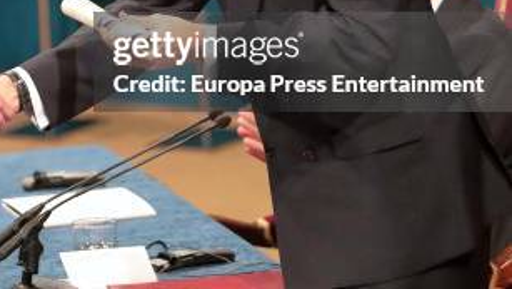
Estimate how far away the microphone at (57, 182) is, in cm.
726.2
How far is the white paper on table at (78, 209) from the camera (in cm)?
647.7
